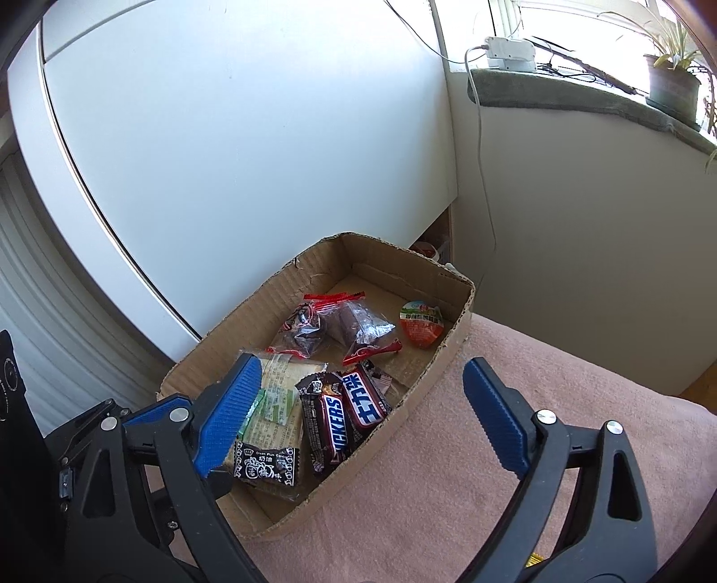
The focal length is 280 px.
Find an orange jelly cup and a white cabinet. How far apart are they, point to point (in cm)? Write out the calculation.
Orange jelly cup: pixel (421, 324), depth ~ 23.1 cm
White cabinet: pixel (224, 135), depth ~ 21.7 cm
Offset across the image ~ 25.7 cm
Depth offset = 23.1 - 21.7 = 1.4 cm
Distance = sqrt(offset across the image**2 + depth offset**2) = sqrt(25.7**2 + 1.4**2) = 25.7 cm
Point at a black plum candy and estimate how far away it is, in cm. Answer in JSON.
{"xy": [265, 462], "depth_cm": 14.9}
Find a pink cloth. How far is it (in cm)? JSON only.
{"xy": [448, 456], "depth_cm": 16.7}
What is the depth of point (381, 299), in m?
0.286
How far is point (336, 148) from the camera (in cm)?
32.7
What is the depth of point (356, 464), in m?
0.150
